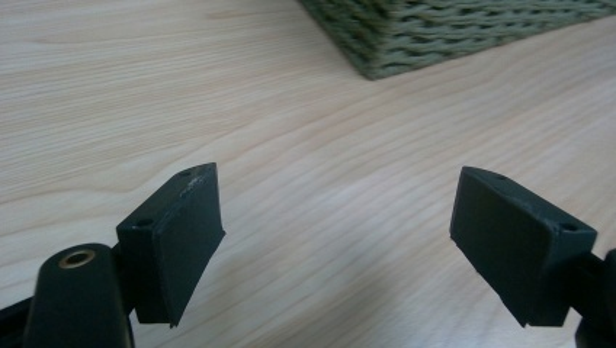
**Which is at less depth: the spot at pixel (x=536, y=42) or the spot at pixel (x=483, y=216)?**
the spot at pixel (x=483, y=216)

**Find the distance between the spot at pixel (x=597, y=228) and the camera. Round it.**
15 cm

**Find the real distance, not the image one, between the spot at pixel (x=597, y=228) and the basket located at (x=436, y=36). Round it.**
13 cm

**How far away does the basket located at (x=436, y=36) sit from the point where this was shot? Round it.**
18 cm

